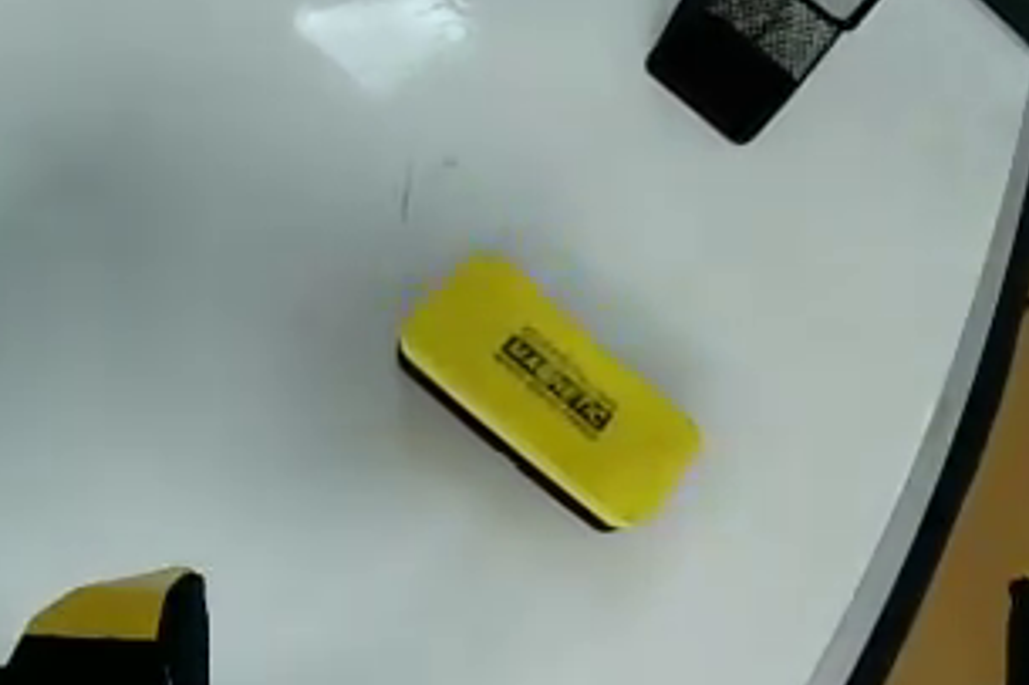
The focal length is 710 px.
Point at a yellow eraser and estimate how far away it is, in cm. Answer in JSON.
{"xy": [497, 349], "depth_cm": 24.5}
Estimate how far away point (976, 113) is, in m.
0.471
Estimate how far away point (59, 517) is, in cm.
18.7
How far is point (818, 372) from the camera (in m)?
0.319
